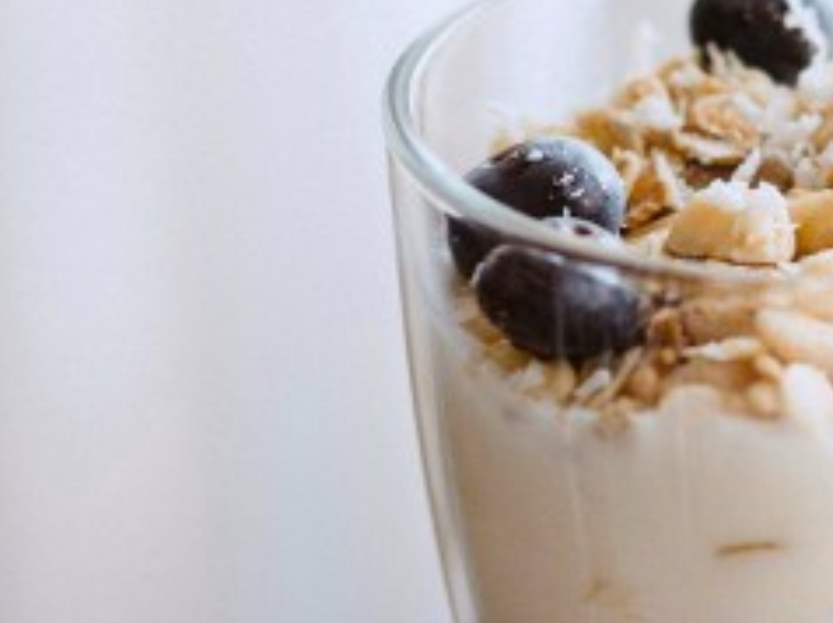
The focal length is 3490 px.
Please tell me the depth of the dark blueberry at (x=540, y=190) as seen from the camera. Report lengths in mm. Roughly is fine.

329 millimetres

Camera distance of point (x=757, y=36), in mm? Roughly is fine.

370 millimetres

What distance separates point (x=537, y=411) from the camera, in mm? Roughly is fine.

320 millimetres

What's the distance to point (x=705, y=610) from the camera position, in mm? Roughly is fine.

319 millimetres

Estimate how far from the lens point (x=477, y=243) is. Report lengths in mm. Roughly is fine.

324 millimetres

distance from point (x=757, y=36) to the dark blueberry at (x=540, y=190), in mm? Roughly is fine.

49 millimetres

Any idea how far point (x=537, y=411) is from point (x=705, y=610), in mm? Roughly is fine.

24 millimetres

